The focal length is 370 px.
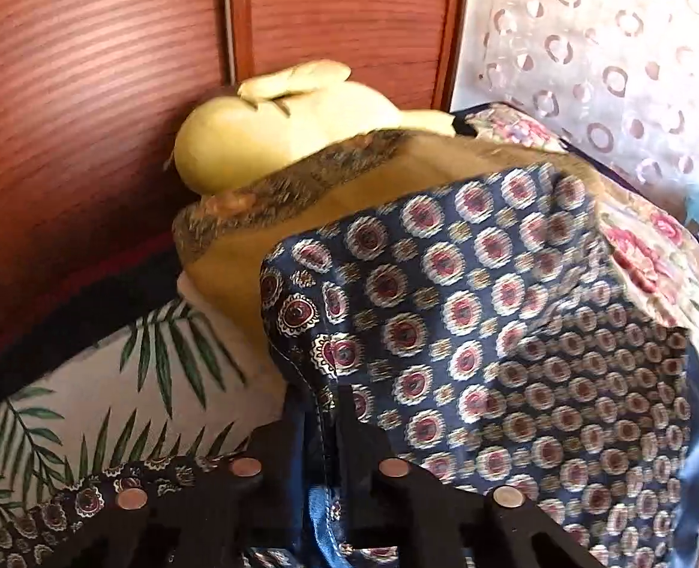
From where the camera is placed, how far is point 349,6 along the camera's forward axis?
64.2 centimetres

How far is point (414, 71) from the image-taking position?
0.907m

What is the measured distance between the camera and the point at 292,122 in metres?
0.516

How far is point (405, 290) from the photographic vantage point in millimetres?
179

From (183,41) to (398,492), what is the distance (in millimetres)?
683

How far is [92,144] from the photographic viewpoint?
1.596 feet

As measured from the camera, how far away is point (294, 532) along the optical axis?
0.062m

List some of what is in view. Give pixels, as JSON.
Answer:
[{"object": "patterned garment", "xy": [518, 325]}]

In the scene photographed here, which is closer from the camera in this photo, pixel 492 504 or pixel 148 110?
pixel 492 504

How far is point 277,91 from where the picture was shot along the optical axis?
534 millimetres

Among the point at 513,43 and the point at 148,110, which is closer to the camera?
the point at 148,110

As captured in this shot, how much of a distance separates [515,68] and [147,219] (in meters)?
1.732

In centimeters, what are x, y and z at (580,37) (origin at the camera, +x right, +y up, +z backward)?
(103.1, 108.8, -114.1)

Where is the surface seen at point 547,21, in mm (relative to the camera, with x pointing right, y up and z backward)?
(919, 1198, -1212)

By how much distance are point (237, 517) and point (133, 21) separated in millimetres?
657

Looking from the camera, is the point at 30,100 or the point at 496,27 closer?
the point at 30,100

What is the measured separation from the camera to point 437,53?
3.023ft

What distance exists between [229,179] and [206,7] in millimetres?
336
